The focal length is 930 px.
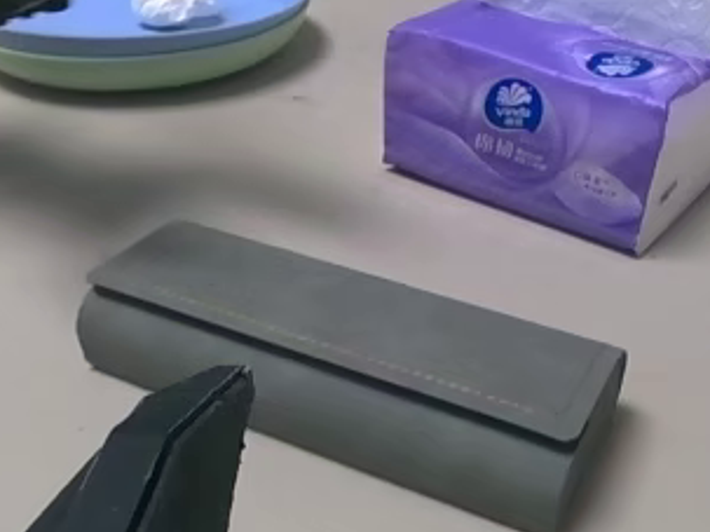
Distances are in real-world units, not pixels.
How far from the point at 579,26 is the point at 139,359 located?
215 millimetres

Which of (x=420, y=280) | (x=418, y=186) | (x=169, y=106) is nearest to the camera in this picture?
(x=420, y=280)

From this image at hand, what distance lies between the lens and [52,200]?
37.8 centimetres

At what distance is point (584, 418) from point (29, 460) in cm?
14.8

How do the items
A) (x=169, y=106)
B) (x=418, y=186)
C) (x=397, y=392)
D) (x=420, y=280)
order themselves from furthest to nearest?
1. (x=169, y=106)
2. (x=418, y=186)
3. (x=420, y=280)
4. (x=397, y=392)

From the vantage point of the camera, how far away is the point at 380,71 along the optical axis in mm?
506

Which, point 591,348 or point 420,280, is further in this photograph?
point 420,280

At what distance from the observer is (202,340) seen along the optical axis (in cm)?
26.3

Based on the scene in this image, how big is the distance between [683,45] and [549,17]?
0.057 metres

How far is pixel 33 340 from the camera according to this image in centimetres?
29.6

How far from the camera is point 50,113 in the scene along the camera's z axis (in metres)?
0.451

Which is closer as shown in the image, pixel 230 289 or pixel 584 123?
pixel 230 289

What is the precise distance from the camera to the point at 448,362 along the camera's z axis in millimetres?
244

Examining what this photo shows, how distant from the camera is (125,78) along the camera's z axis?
0.455m

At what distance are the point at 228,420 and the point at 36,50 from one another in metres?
0.383

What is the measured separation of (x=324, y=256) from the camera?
34.1 cm

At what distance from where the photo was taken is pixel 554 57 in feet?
1.122

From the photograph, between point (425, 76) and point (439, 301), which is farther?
point (425, 76)

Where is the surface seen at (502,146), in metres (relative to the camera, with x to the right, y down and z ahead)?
(0.057, -0.046, 0.355)

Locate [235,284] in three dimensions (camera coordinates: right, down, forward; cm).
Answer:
(-3.5, 0.6, 27.5)

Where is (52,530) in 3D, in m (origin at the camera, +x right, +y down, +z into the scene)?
(-0.029, 0.025, 0.088)

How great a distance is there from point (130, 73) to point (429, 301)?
9.75 inches

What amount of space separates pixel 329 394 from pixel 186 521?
5.78 inches
